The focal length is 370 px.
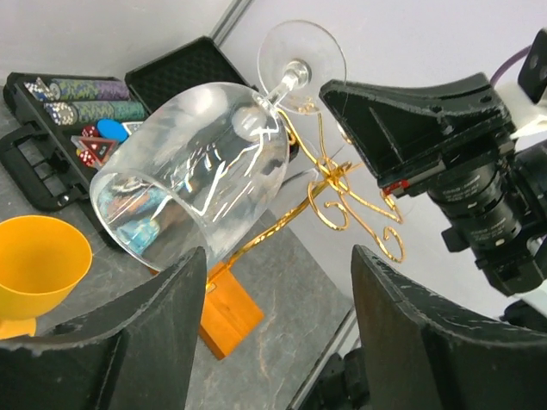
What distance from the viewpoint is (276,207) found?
3.098 ft

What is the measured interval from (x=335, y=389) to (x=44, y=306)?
1.553 ft

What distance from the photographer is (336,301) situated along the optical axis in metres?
0.861

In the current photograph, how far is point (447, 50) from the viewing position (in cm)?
70.0

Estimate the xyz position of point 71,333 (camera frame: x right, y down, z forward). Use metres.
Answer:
(-0.035, 0.023, 0.066)

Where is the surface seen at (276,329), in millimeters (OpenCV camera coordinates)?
(5, 231, 688)

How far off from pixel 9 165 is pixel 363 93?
1.682 feet

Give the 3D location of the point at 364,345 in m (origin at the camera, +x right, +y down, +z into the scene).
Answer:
(0.029, 0.045, 0.117)

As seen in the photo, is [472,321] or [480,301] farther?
[480,301]

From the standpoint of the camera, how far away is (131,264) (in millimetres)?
576

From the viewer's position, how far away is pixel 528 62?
25.7 cm

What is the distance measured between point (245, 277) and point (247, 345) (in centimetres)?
13.5

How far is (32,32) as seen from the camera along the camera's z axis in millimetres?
616

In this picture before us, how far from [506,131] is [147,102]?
669mm

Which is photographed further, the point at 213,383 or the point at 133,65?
the point at 133,65

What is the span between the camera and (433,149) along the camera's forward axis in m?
0.267

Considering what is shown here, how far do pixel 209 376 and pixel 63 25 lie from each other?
624 mm

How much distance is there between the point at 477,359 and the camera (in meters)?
0.049

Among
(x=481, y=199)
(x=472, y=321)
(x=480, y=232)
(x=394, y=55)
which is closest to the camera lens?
(x=472, y=321)

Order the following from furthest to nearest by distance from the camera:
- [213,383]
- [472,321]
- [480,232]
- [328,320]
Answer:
[328,320]
[213,383]
[480,232]
[472,321]

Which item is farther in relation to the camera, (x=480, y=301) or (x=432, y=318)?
(x=480, y=301)

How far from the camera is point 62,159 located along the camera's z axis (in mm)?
554

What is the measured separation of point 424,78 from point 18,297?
0.741 metres
